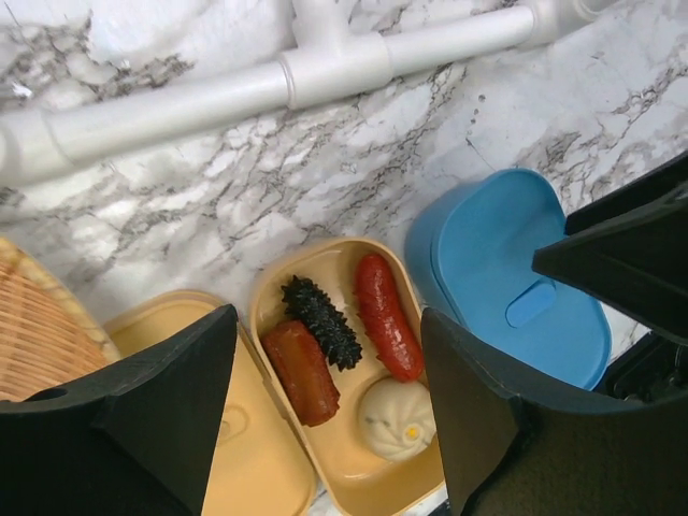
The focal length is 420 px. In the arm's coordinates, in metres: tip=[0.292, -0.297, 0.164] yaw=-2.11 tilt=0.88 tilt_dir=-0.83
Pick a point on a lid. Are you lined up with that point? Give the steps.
Lid: at (261, 472)
Where the gripper would land if lowered vertically: (271, 283)
Offset right in the picture ≈ -0.007 m
Offset up in the picture ≈ -0.131 m
Picture right, in the arm's axes = (cos(yaw), sin(yaw)) = (cos(-2.11), sin(-2.11)) = (-0.513, -0.858)
Picture up, in the arm's axes = (-sin(yaw), cos(yaw)) = (0.858, -0.513)
Move = offset right · picture right + offset up · picture up = -0.007 · (-0.513, -0.858) + (-0.131) · (0.858, -0.513) = (-0.109, 0.073) m
New position = tip + move = (0.292, -0.297) + (-0.109, 0.073) = (0.183, -0.224) m
Distance to move = √((-0.109)² + 0.073²) = 0.131 m
Lined up (within 0.02 m)? 0.131 ≥ 0.02, so no
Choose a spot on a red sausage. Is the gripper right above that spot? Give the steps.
Red sausage: at (381, 312)
Where the gripper would land if lowered vertically: (271, 283)
Offset right in the picture ≈ 0.068 m
Offset up in the picture ≈ -0.020 m
Picture right, in the arm's axes = (cos(yaw), sin(yaw)) = (cos(-2.11), sin(-2.11)) = (-0.513, -0.858)
Picture up, in the arm's axes = (-sin(yaw), cos(yaw)) = (0.858, -0.513)
Move = offset right · picture right + offset up · picture up = 0.068 · (-0.513, -0.858) + (-0.020) · (0.858, -0.513) = (-0.052, -0.048) m
New position = tip + move = (0.292, -0.297) + (-0.052, -0.048) = (0.240, -0.345) m
Distance to move = √((-0.052)² + (-0.048)²) = 0.071 m
Lined up (within 0.02 m)? 0.071 ≥ 0.02, so no
